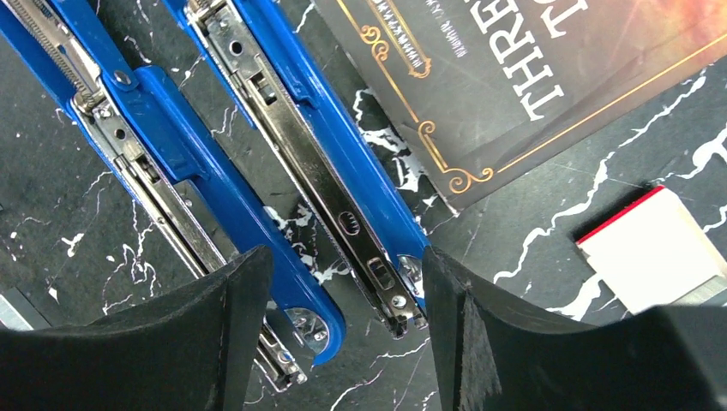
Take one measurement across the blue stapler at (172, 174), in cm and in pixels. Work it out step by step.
True span ≈ 3.7 cm
Edge pixels: (138, 201), (215, 142)
Span in pixels = √((215 − 138)² + (201 − 142)²) = 97 px
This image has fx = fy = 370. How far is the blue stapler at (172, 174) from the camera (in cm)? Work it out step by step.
Depth = focal length × true span / span in pixels = 370 × 3.7 / 97 = 14.1 cm
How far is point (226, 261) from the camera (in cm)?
15.1
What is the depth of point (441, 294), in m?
0.111
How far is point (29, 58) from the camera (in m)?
0.132
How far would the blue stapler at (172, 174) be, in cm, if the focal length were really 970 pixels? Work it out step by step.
Depth = focal length × true span / span in pixels = 970 × 3.7 / 97 = 37.0 cm
